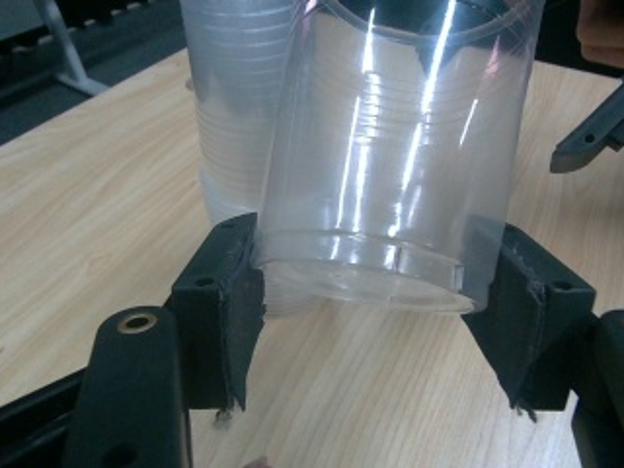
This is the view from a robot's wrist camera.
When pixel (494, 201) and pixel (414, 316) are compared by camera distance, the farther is pixel (414, 316).
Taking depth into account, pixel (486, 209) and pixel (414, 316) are 19.6 centimetres apart.
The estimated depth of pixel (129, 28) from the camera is 210.1 centimetres.
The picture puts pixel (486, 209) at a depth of 7.8 centimetres.
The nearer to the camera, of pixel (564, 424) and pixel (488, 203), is pixel (488, 203).
